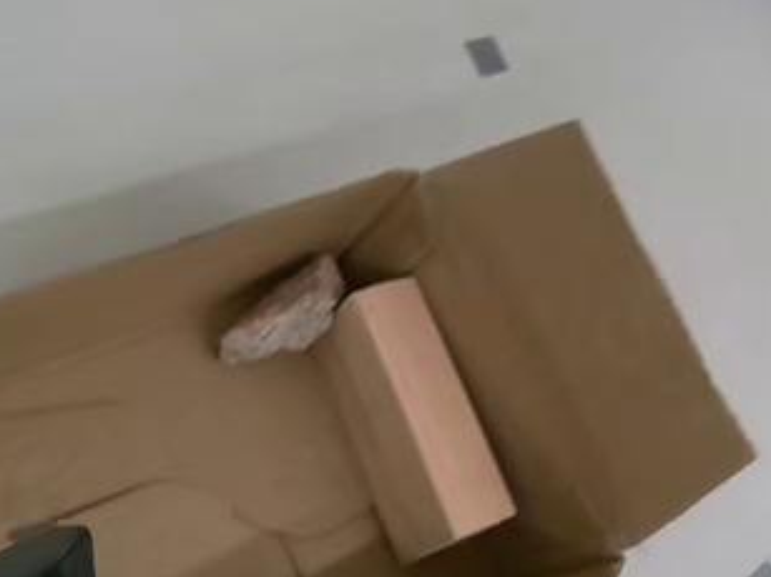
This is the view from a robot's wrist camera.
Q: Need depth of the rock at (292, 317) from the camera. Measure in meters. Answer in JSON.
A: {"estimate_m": 0.466}
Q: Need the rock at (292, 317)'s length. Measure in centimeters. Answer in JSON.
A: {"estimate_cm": 6.6}
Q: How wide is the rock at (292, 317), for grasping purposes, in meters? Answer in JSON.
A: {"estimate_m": 0.031}
